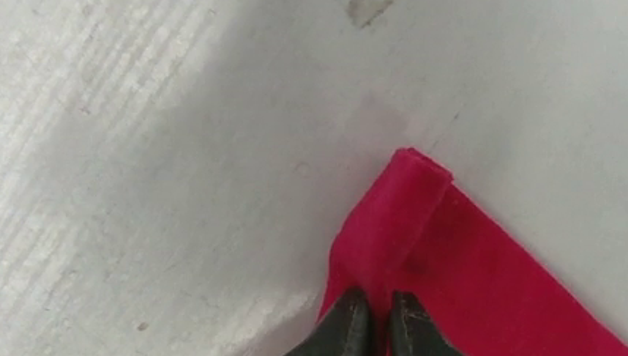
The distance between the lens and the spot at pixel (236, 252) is 5.8 inches.
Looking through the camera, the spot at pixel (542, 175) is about 6.0 inches away.
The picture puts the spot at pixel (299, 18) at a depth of 5.4 inches.
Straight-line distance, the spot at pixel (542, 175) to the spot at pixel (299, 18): 2.7 inches.
